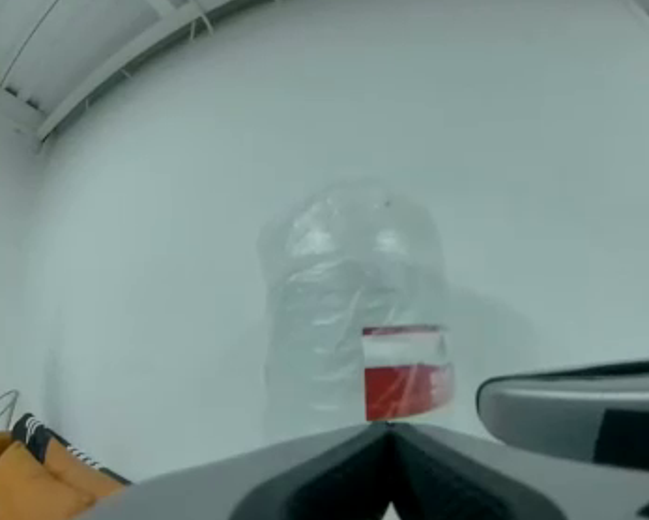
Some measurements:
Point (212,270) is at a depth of 75.7 centimetres.
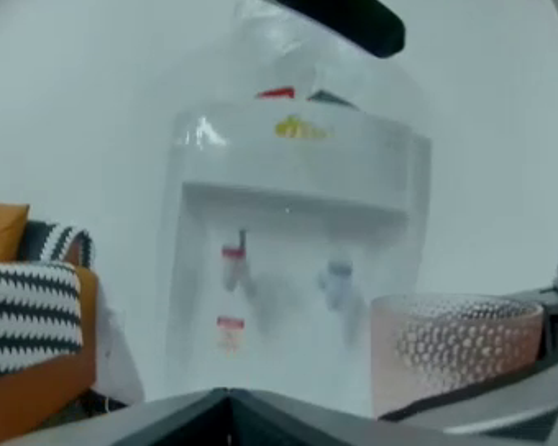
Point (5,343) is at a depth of 23.6 centimetres.
